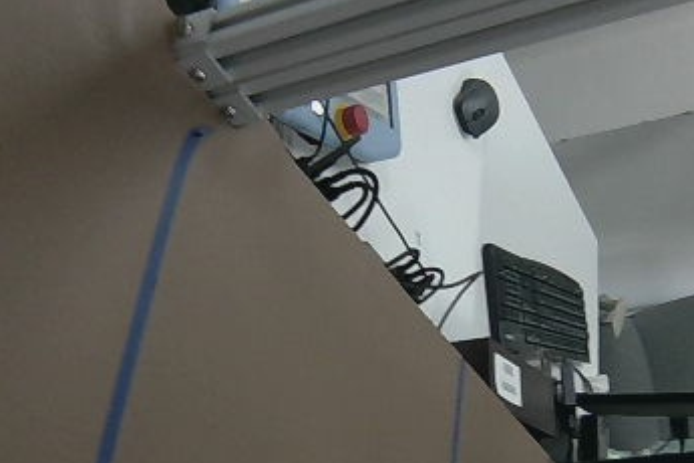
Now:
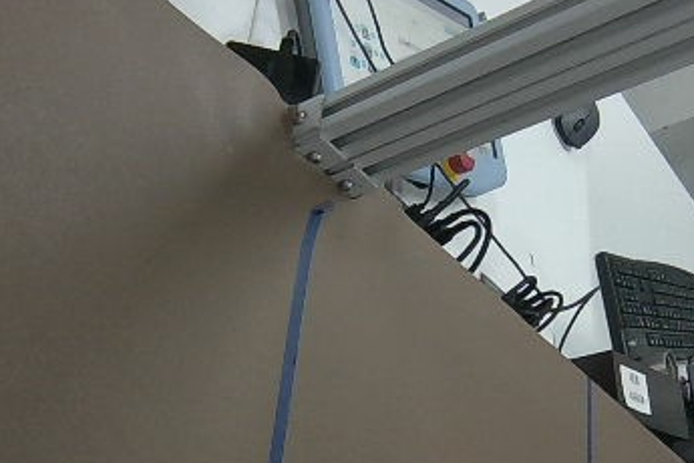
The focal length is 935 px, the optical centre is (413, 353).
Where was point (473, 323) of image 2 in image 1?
[350, 283]
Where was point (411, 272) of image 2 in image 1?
[290, 218]
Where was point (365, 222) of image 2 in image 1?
[246, 156]
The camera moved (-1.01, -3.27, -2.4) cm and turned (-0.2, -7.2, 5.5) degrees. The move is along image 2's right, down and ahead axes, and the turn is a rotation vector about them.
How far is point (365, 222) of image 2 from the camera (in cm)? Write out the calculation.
Match in image 1: (246, 156)
Lens distortion: small
Corrected for the turn = (246, 156) rotated by (0.2, 7.2, -5.5) degrees = (347, 167)
Parallax in y = 167 - 222 = -55 px
Pixels from centre = 167 - 353 = -186 px
Depth = (focal length * move down - pixels from centre * move ahead) / parallax = (935 * (-3.27) - (-186) * (-2.4)) / (-55) = (-3057.45 - 446.4) / (-55) = -3503.85 / (-55) = 63.7 cm
